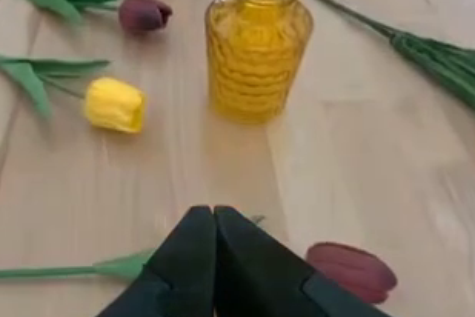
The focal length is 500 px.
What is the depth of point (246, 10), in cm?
31.6
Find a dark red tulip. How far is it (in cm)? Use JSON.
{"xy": [348, 265], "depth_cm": 26.3}
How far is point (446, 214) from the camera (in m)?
0.316
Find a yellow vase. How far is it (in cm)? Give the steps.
Pixel: (260, 20)
Edges: (208, 44), (305, 44)
Size in the image = 305 - 208 = 97 px
Actual size: about 6.4 cm
Distance = focal length * actual size / size in the image = 500 * 6.4 / 97 = 33.0 cm
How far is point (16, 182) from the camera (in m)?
0.335
